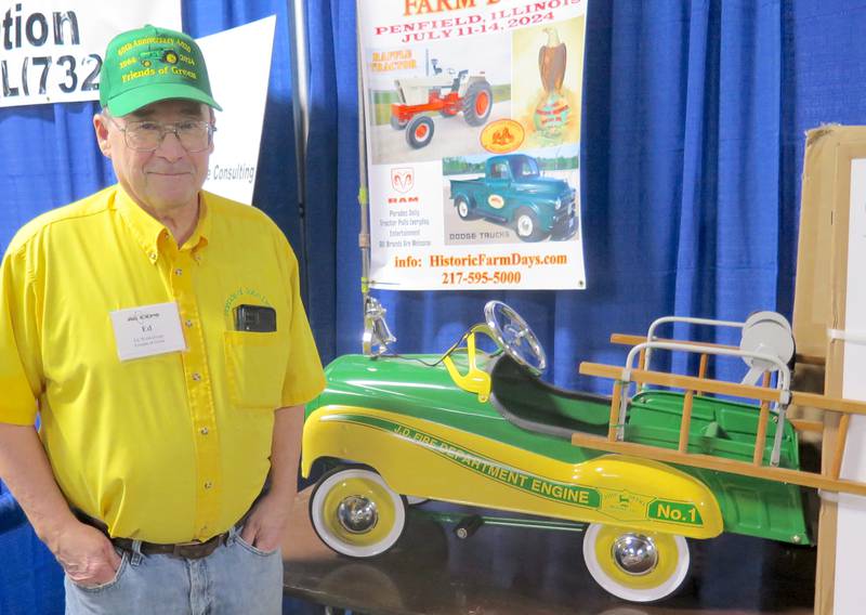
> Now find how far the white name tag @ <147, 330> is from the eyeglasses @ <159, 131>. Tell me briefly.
0.30 meters
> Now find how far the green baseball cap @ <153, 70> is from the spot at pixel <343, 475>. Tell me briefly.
0.82 meters
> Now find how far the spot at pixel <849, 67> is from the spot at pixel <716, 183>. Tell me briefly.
0.35 meters
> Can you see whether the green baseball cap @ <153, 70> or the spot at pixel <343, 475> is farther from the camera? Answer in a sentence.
The spot at pixel <343, 475> is farther.
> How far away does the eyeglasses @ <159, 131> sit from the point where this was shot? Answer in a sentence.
The eyeglasses @ <159, 131> sit about 1.65 meters away.
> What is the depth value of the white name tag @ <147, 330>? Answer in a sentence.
The depth is 1.63 meters.
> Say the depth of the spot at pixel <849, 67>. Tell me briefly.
Maybe 2.14 meters.
